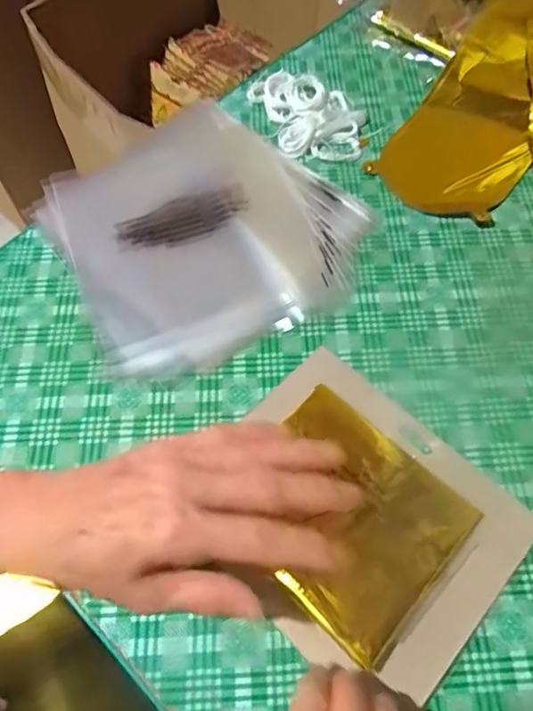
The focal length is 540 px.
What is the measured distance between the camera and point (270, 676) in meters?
0.31

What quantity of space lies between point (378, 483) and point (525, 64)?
17.59 inches

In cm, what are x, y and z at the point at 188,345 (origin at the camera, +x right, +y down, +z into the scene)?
(-5.9, -0.8, 40.9)

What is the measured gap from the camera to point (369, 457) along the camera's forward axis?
36.7cm

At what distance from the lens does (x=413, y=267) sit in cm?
45.4

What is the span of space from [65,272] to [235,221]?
0.485ft

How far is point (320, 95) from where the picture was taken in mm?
534

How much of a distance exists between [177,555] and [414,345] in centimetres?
24.3

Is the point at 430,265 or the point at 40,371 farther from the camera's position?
the point at 430,265

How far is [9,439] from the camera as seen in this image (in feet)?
1.25

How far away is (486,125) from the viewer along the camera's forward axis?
514 millimetres

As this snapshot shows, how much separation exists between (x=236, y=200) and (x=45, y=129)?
3.874 feet

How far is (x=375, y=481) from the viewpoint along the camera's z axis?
35.8 centimetres

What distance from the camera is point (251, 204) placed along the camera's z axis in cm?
46.8

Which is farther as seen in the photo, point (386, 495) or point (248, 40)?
point (248, 40)

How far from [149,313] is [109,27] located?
2.816 feet

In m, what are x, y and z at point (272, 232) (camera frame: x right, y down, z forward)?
(0.005, -0.103, 0.455)

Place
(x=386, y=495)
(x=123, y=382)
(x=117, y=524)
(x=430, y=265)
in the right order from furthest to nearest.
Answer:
1. (x=430, y=265)
2. (x=123, y=382)
3. (x=386, y=495)
4. (x=117, y=524)

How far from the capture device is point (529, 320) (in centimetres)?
42.8

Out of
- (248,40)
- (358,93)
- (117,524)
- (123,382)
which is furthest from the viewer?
(248,40)

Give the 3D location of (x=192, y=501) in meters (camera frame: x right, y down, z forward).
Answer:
(-0.037, 0.074, 0.273)

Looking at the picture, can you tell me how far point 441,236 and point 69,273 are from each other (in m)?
0.32

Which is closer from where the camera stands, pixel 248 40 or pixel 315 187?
pixel 315 187
